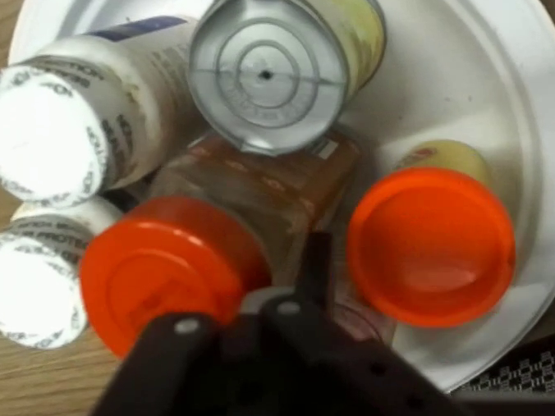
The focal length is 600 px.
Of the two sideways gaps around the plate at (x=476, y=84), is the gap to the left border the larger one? yes
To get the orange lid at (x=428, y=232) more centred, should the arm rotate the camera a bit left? no
